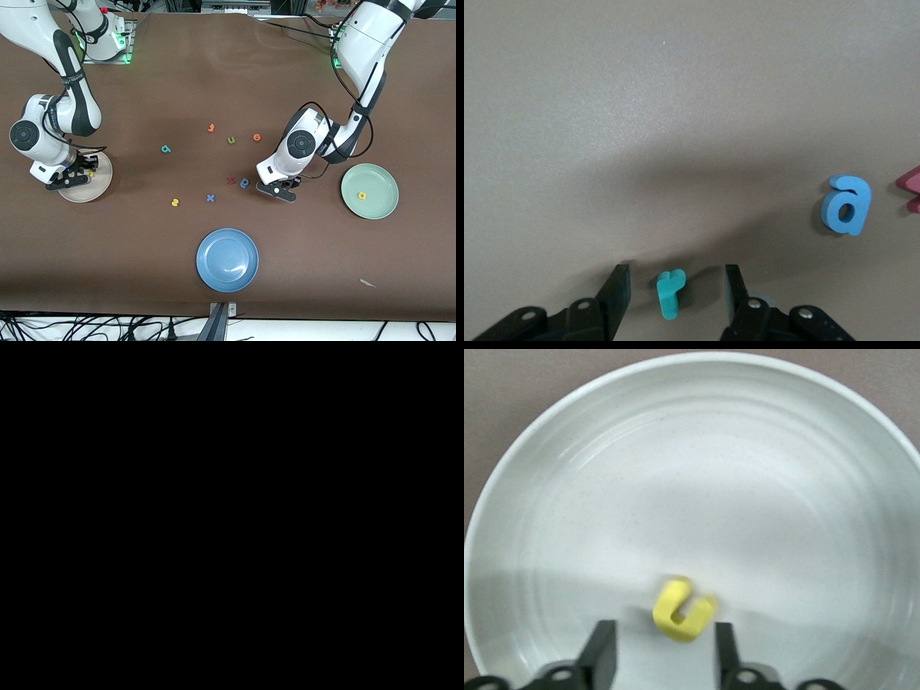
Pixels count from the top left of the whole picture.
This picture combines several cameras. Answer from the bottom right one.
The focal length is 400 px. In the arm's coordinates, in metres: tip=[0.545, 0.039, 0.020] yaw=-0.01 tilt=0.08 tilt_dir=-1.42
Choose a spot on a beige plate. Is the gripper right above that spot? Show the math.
Beige plate: pixel (792, 459)
Spot straight below the gripper: (667, 635)
Offset right in the picture ~ 0.053 m
Offset up in the picture ~ 0.076 m
Picture right, in the arm's axes = (cos(yaw), sin(yaw)) = (cos(-0.01), sin(-0.01)) = (1.000, -0.010)
Picture up, in the arm's axes = (-sin(yaw), cos(yaw)) = (0.010, 1.000)
Move = offset right * picture right + offset up * picture up = 0.053 * (1.000, -0.010) + 0.076 * (0.010, 1.000) = (0.054, 0.075) m
New position = tip + move = (0.545, 0.039) + (0.054, 0.075) = (0.599, 0.114) m
Distance to move = sqrt(0.054**2 + 0.075**2) = 0.092 m
Lined up (within 0.02 m)? 0.092 >= 0.02, so no
